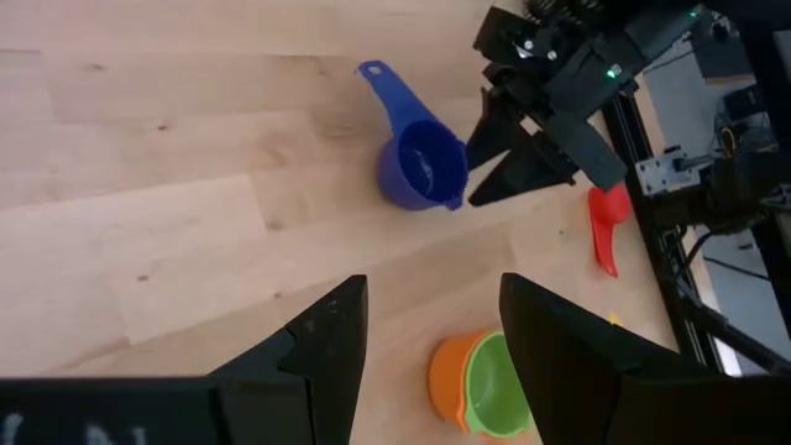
The blue cup at (422, 168) stays where it is. Does the orange cup at (451, 356) need to move up or down in the image to get there?
=> up
Horizontally in the frame, is the hand to the right or left of the orange cup at (451, 356)?
=> left
